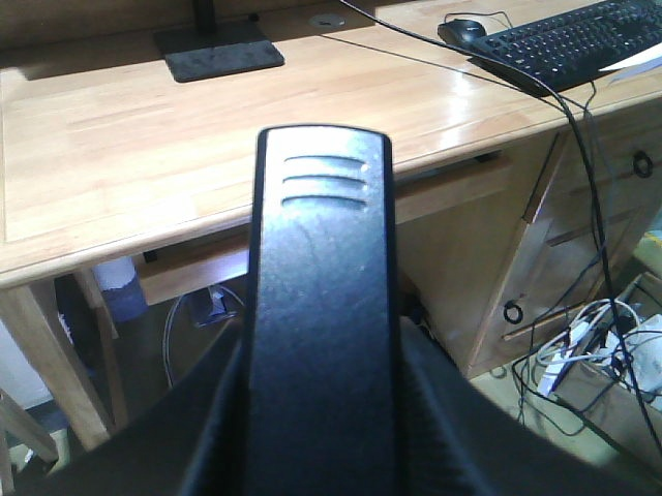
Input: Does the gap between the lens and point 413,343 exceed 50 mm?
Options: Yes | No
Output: Yes
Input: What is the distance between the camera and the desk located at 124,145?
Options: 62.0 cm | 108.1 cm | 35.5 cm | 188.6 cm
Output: 62.0 cm
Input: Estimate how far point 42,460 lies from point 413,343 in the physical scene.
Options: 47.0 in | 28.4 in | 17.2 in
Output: 47.0 in
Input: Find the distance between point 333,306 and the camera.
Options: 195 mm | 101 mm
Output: 101 mm
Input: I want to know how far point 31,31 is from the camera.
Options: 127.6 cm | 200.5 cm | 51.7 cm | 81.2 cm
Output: 81.2 cm
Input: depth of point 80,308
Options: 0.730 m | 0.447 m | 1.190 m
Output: 1.190 m
